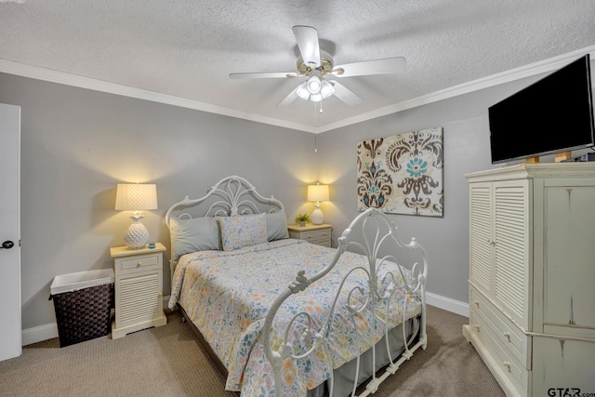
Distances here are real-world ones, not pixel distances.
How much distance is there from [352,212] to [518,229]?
244 centimetres

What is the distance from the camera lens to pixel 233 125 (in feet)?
11.9

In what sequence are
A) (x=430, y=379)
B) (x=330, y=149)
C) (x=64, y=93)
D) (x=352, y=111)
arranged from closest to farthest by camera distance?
1. (x=430, y=379)
2. (x=64, y=93)
3. (x=352, y=111)
4. (x=330, y=149)

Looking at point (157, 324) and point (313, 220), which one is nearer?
point (157, 324)

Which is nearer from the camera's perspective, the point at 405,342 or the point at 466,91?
the point at 405,342

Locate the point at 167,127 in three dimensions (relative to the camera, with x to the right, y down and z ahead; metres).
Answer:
(-1.58, -0.86, 3.10)

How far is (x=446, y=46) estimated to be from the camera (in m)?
2.05

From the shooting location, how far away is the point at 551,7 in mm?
1626

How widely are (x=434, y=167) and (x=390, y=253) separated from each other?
1.29 metres

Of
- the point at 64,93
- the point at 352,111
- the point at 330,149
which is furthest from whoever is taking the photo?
the point at 330,149

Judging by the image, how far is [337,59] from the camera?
2264mm

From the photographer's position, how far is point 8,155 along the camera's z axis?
206 centimetres

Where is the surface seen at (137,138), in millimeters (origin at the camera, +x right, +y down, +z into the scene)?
(-1826, -688, 2896)

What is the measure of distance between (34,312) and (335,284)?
112 inches

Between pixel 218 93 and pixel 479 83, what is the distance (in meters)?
2.84

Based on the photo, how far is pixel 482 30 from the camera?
1.85m

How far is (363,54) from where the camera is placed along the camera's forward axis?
2164 millimetres

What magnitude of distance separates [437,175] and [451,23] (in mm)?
1628

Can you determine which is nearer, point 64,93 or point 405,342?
point 405,342

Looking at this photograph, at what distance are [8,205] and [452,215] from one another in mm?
4195

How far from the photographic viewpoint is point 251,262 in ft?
8.05

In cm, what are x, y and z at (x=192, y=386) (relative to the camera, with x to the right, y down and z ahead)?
(-74, 133, 180)

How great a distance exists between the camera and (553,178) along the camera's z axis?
146cm
